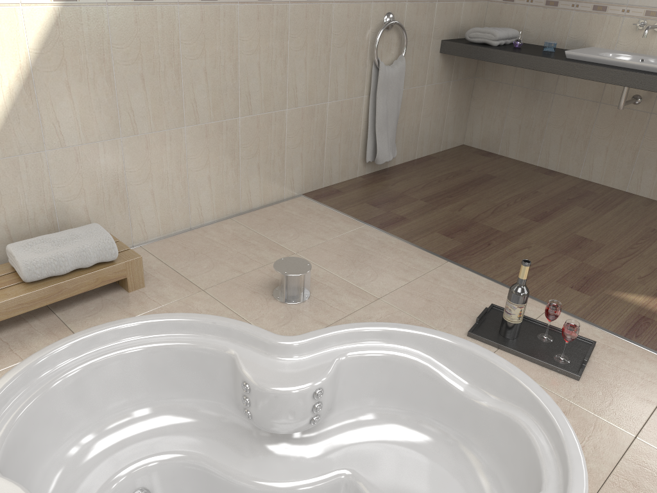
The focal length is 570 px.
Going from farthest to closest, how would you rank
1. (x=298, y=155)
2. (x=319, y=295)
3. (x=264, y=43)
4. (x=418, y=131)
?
(x=418, y=131) → (x=298, y=155) → (x=264, y=43) → (x=319, y=295)

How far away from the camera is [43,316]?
205 centimetres

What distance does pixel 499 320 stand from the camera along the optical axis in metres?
2.19

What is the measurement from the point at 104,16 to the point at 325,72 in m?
1.23

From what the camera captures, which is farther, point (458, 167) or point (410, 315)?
point (458, 167)

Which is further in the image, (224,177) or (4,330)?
(224,177)

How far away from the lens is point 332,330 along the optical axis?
2046 millimetres

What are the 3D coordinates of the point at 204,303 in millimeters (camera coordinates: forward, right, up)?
(2188, -475, -221)

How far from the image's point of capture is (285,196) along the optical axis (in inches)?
124

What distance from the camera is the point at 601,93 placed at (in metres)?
3.55

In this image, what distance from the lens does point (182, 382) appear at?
2.12m

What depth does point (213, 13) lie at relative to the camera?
2436 millimetres

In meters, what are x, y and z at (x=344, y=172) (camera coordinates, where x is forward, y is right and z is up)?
(3.45, 0.10, 0.45)

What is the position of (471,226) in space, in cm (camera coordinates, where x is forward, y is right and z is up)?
(299, 75, 11)

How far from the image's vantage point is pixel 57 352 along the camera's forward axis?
6.13 ft

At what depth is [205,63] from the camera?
98.3 inches

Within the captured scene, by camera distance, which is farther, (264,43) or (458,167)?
(458,167)

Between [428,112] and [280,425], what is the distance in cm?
259

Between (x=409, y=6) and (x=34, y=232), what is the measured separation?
7.80ft

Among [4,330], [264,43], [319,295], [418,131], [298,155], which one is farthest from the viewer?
[418,131]

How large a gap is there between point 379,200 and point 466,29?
1.48 metres

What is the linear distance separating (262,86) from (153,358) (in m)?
1.42

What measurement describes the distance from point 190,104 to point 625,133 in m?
2.64
